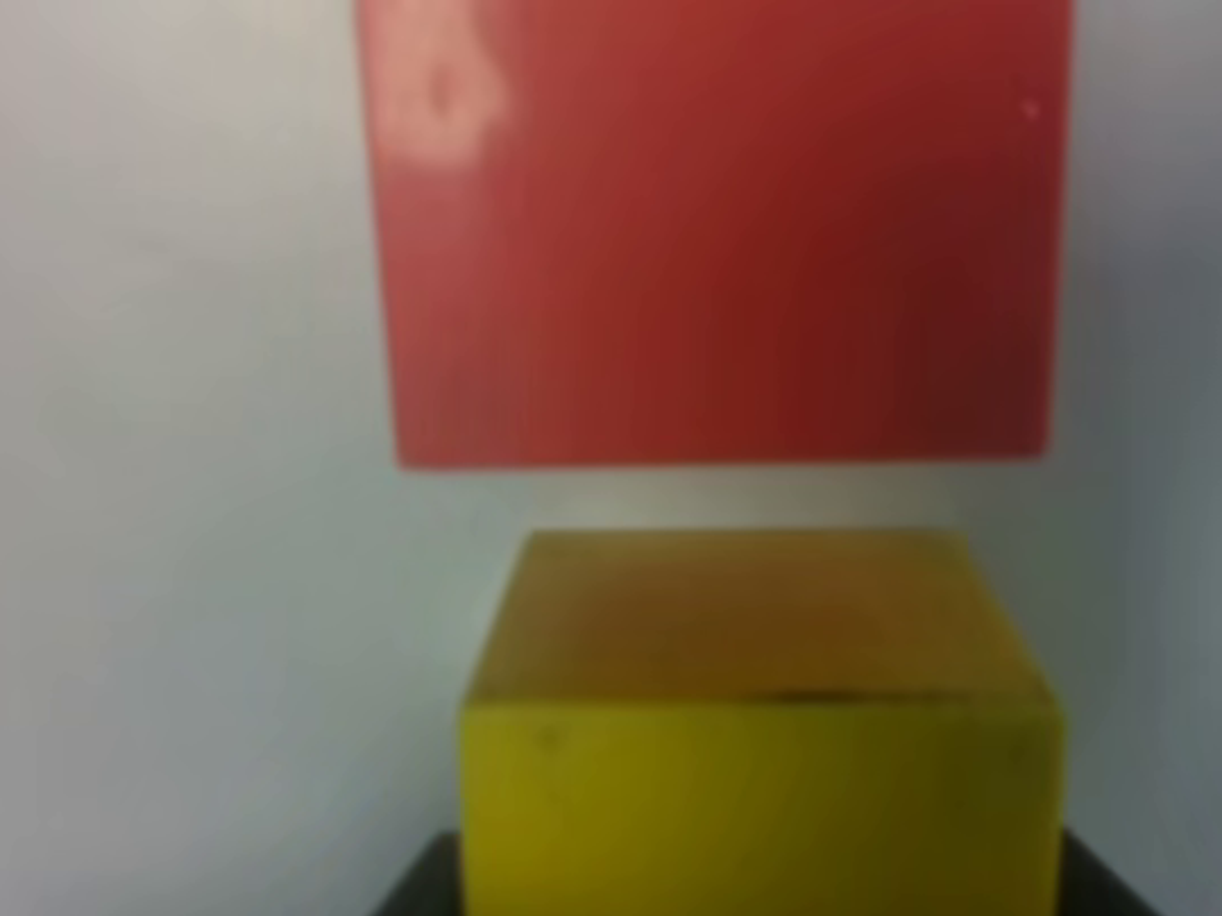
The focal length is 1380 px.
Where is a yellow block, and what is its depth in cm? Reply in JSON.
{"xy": [760, 758], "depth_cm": 9.5}
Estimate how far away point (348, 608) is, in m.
0.118
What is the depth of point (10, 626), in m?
0.117
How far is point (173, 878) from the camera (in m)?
0.124
